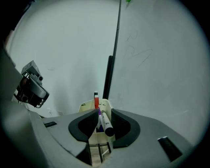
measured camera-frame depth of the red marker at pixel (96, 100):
6.0 in
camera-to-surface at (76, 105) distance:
23.0 in
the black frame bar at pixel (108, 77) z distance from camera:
7.3 in
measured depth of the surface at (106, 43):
19.3 in
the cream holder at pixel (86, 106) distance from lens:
6.8 in
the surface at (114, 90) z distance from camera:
5.6 in
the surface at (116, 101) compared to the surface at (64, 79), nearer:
the surface at (116, 101)
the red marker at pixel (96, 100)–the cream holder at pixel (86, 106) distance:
2.2 in
